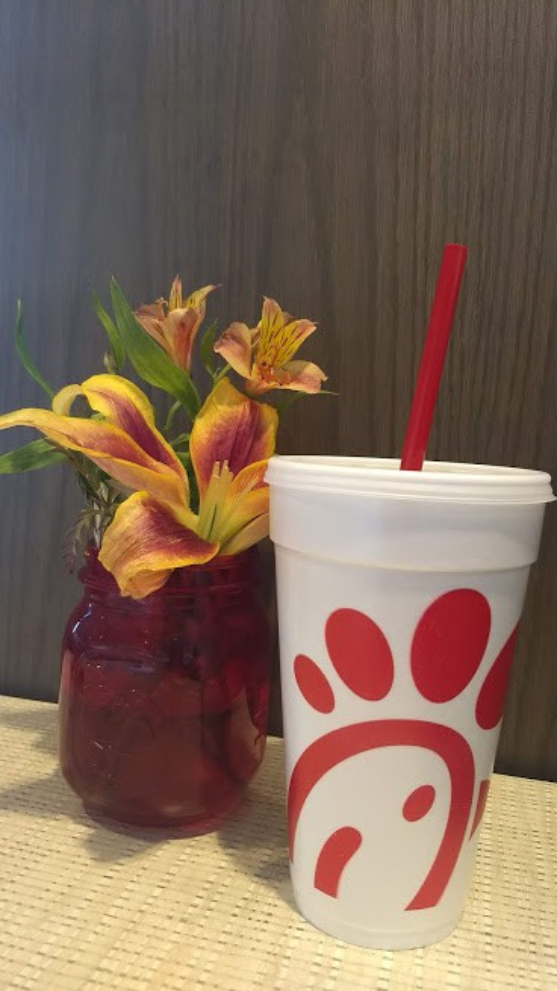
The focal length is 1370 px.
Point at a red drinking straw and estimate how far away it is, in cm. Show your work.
Position in the image: (432, 356)
Edge pixels: (410, 471), (456, 244)
Size in pixels = sqrt((456 - 410)^2 + (471 - 244)^2) = 232 px
Physical size ≈ 9.3 cm
Depth = focal length * physical size / size in pixels = 1370 * 9.3 / 232 = 54.9 cm
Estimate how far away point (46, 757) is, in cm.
67.2
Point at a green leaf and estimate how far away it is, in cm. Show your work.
Position in the image: (152, 356)
Edge pixels: (111, 282), (194, 416)
Size in pixels = sqrt((194 - 111)^2 + (416 - 282)^2) = 158 px
Physical size ≈ 6.9 cm
Depth = focal length * physical size / size in pixels = 1370 * 6.9 / 158 = 59.8 cm
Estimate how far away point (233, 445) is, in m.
0.589
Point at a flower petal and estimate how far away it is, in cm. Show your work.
Position in the image: (230, 433)
Edge pixels: (196, 475), (258, 403)
Size in pixels = sqrt((258 - 196)^2 + (475 - 403)^2) = 95 px
Physical size ≈ 4.1 cm
Depth = focal length * physical size / size in pixels = 1370 * 4.1 / 95 = 59.1 cm
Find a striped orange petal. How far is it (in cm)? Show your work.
Position in the image: (123, 415)
Edge pixels: (67, 386), (186, 477)
Size in pixels = sqrt((186 - 67)^2 + (477 - 386)^2) = 150 px
Physical size ≈ 6.4 cm
Depth = focal length * physical size / size in pixels = 1370 * 6.4 / 150 = 58.5 cm
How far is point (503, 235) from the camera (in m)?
0.651
